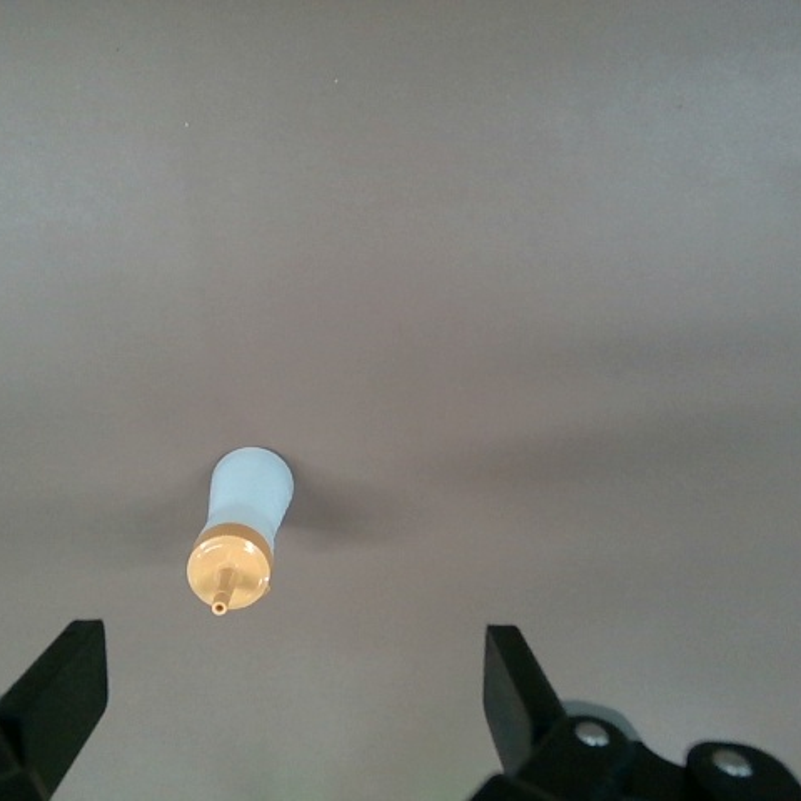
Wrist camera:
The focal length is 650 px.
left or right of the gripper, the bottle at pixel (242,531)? left
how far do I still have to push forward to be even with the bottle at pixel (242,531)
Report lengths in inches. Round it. 10 inches
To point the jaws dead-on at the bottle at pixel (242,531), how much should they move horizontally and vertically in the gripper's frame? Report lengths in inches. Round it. left: 2 inches / down: 2 inches
